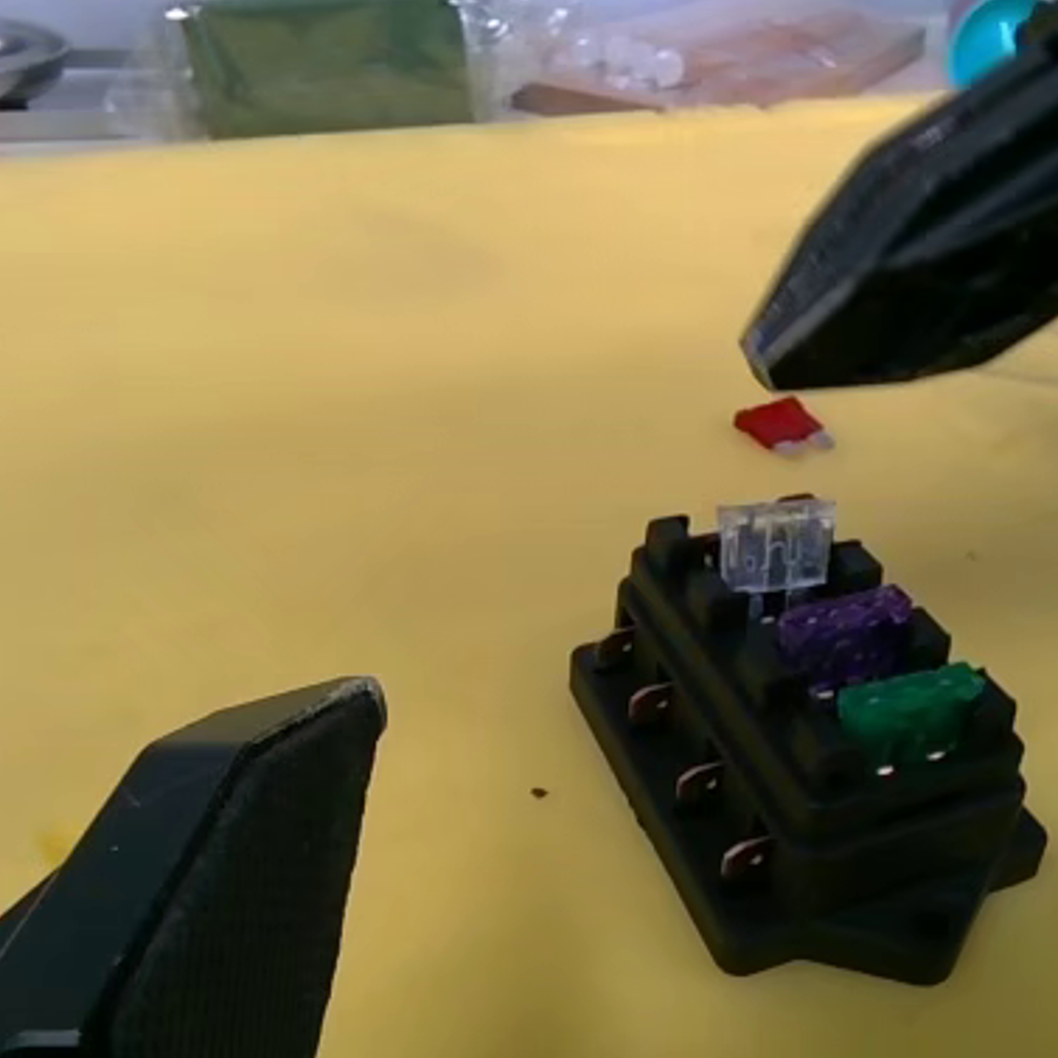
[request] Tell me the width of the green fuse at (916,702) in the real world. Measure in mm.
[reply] 11 millimeters.
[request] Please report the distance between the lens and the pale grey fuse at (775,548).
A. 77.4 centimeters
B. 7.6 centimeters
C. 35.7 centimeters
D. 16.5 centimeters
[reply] D.
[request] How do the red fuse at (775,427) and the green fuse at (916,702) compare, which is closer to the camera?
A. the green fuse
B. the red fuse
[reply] A.
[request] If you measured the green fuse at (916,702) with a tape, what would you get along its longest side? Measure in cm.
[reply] 1.8 centimeters.
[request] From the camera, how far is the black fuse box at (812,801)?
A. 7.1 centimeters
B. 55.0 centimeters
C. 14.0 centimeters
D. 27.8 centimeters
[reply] C.
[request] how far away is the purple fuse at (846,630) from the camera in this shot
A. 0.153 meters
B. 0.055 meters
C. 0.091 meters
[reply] A.
